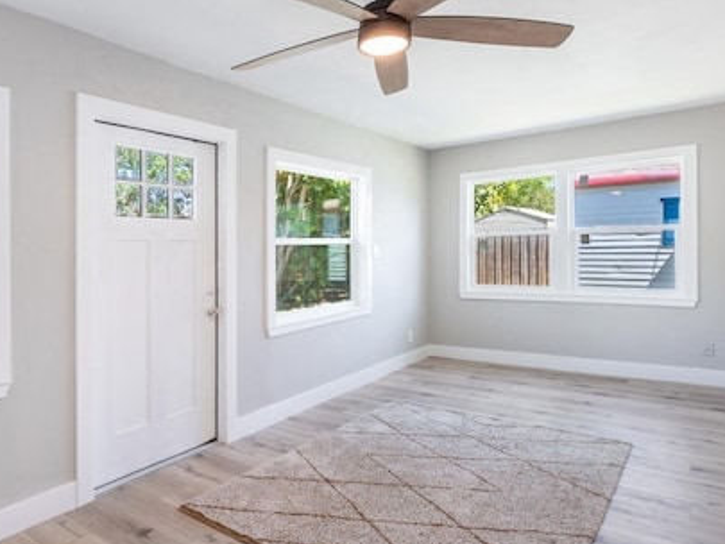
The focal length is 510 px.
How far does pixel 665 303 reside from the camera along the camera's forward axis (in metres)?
5.21

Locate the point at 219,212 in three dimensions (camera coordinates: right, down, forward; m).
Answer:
(-0.99, -0.41, 3.38)

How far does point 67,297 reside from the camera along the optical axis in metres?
2.42

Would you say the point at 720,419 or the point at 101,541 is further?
the point at 720,419

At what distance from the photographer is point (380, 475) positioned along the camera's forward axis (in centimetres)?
301

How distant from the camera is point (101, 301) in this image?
2.64m

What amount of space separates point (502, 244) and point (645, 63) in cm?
263

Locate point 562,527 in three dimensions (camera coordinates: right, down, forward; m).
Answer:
(0.90, 1.18, 2.54)

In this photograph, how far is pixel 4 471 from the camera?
7.12 feet

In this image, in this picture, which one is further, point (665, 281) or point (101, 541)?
point (665, 281)

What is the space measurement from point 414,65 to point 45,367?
2.80 m

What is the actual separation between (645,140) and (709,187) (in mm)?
662

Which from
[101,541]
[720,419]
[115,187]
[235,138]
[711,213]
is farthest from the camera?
[711,213]

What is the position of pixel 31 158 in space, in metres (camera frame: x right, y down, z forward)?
(-1.60, -0.55, 2.26)

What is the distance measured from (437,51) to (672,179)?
3.25 m

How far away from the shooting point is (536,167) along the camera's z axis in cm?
566

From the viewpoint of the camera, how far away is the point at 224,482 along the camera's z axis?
282 centimetres

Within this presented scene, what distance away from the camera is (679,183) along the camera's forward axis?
5.19 metres

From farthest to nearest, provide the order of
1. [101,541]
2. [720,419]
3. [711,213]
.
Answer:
[711,213], [720,419], [101,541]

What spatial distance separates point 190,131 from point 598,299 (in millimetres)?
4306

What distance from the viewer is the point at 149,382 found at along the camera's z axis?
2.97 meters

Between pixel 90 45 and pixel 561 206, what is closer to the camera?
pixel 90 45

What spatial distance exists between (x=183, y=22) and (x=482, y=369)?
4.48 m
